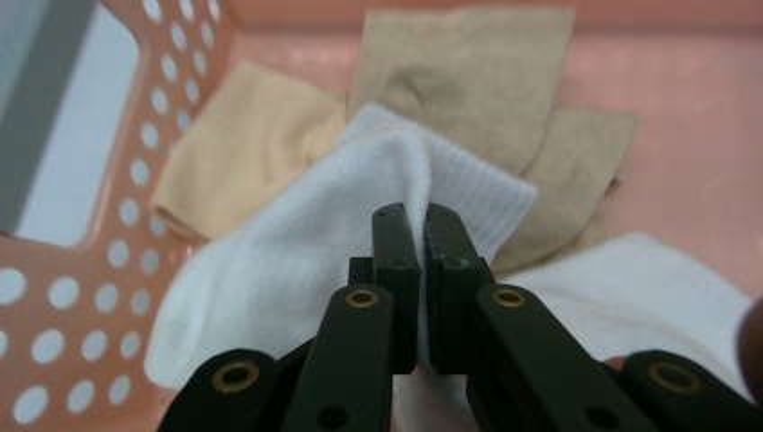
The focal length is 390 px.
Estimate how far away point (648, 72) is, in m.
0.175
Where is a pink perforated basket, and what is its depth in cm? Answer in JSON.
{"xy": [666, 58], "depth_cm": 17.6}
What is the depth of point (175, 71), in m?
0.158
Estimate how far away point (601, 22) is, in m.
0.183
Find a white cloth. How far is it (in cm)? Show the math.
Position in the image: (252, 287)
Opposite edges: (159, 309), (477, 158)
Apparent size = sqrt((477 - 159)**2 + (309 - 158)**2) = 352 px
Physical size ~ 10.9 cm
Distance from the camera = focal length * physical size / apparent size = 390 * 10.9 / 352 = 12.1 cm
